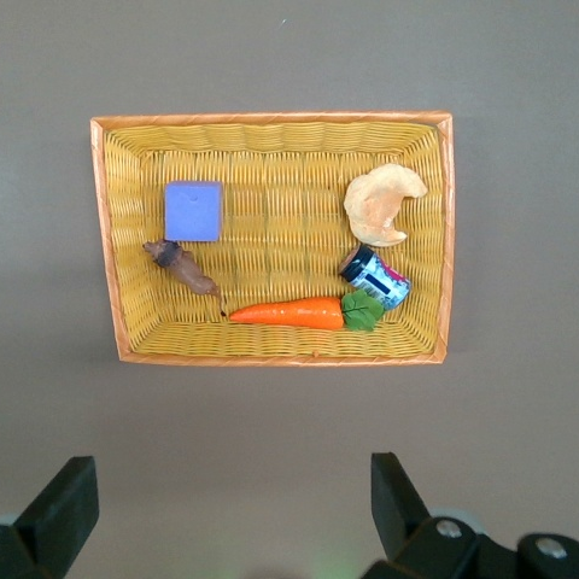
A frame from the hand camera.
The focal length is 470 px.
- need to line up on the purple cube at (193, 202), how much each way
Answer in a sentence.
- Lining the jaws up with the purple cube at (193, 202) requires a translation of 2.7 in left and 4.6 in up.
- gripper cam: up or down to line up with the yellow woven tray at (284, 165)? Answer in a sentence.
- To point right at the yellow woven tray at (284, 165), the image-frame shift for the gripper is up.
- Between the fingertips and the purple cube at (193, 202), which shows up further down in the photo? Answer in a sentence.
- The fingertips are further down in the photo.
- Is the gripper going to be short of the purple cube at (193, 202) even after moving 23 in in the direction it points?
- No.
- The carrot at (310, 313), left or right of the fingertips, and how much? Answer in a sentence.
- Compared with the fingertips, the carrot at (310, 313) sits off to the side by 2.6 in right.
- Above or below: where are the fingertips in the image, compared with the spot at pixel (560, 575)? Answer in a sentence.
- The fingertips appear above the spot at pixel (560, 575) in the image.
